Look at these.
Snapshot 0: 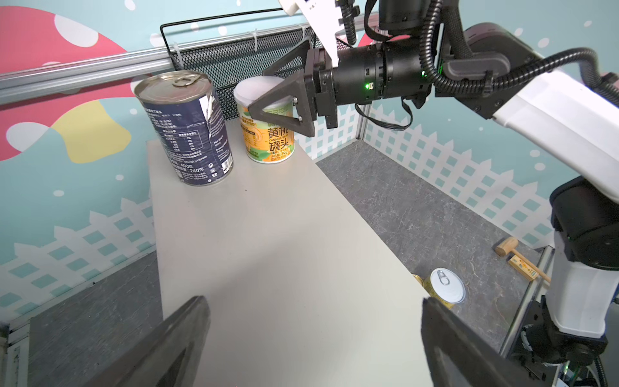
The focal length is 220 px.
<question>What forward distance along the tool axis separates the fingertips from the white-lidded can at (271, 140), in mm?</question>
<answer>223</answer>
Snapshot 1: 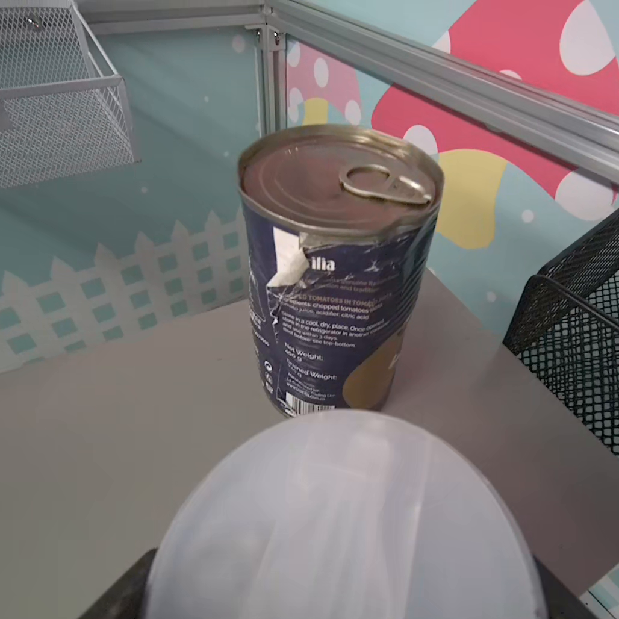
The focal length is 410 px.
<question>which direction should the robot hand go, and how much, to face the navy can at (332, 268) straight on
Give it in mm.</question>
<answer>right 0; up 50</answer>
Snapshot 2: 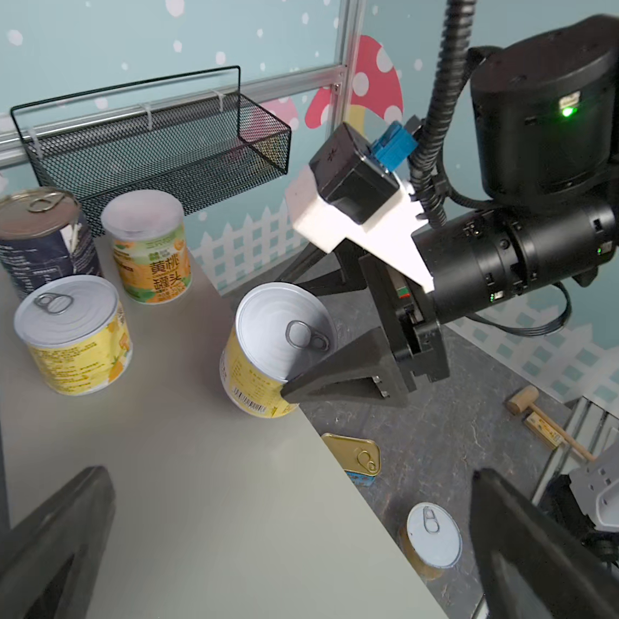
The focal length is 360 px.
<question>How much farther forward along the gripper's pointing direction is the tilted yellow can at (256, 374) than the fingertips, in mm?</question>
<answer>126</answer>
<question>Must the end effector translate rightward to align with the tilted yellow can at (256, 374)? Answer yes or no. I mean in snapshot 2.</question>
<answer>no</answer>
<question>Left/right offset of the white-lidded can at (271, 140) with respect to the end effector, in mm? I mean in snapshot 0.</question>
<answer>left 53</answer>
